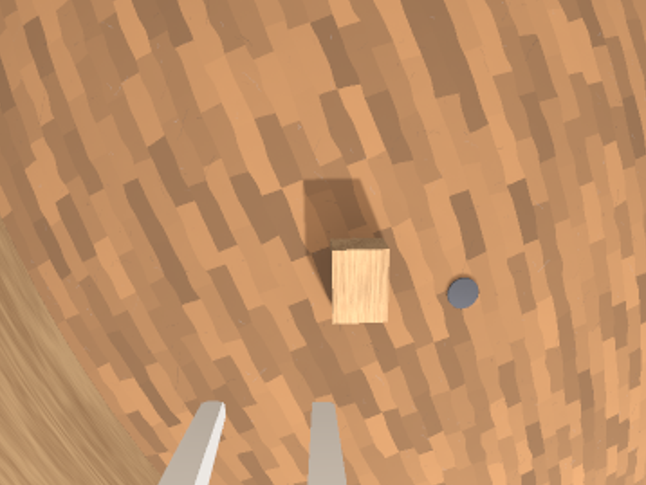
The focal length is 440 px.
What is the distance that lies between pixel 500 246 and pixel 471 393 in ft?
0.418

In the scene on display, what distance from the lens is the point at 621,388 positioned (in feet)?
1.108

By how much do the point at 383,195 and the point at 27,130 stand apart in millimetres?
267

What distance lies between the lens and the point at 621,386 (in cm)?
33.7

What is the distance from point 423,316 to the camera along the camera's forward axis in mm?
313

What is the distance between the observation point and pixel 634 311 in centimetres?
31.6

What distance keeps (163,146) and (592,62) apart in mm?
311

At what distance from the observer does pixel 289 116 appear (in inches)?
10.84

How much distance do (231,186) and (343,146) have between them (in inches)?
3.07

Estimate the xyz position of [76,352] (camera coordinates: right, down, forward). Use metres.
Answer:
(-0.206, 0.087, 0.319)

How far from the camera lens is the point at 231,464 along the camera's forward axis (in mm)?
349

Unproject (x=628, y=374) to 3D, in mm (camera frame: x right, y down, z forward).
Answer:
(291, 121, 334)

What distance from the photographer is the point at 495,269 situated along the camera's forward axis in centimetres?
30.4

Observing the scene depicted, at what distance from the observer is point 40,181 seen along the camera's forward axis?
0.282 metres
